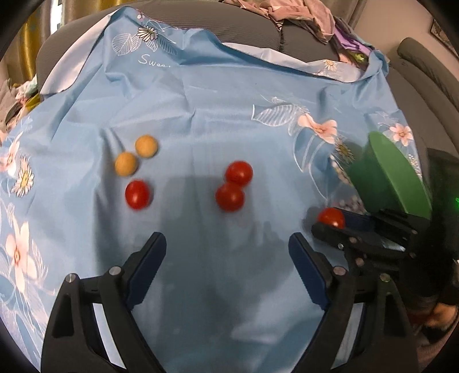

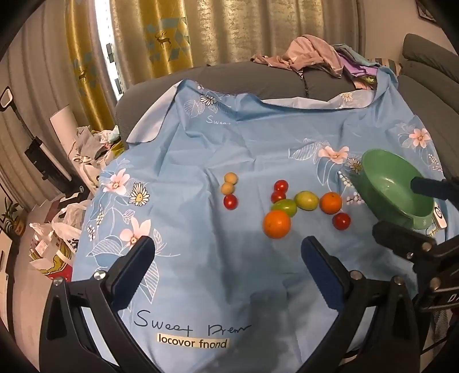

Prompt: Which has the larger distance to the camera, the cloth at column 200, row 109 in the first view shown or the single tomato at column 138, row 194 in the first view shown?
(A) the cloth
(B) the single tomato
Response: (A)

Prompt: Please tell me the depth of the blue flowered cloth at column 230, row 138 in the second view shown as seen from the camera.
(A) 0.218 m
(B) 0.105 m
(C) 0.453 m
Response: (C)

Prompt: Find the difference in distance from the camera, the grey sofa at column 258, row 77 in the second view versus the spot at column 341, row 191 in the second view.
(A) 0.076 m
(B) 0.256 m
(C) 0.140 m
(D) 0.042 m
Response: (B)

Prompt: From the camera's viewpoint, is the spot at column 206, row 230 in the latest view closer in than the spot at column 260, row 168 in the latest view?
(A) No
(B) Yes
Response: (B)

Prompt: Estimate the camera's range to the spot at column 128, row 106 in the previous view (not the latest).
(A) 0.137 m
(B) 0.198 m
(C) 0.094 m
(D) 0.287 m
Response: (B)

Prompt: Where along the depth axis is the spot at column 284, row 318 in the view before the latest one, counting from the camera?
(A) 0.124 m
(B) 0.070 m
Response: (A)

